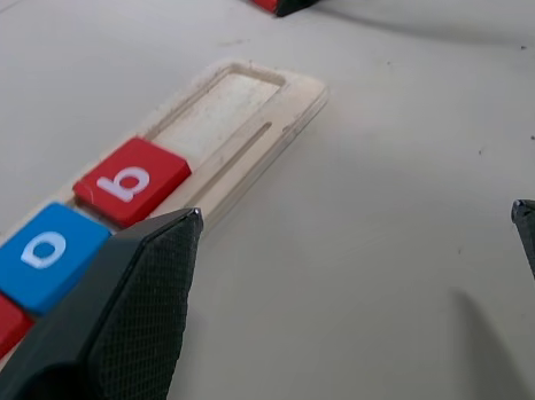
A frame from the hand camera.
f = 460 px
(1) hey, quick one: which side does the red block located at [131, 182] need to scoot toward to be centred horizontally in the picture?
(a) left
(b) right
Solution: (b) right
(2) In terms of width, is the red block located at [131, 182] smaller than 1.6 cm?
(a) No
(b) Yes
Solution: (a) No
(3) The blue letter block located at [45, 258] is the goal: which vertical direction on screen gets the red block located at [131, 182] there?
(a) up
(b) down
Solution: (b) down
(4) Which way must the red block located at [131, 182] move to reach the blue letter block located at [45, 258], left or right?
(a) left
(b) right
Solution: (a) left
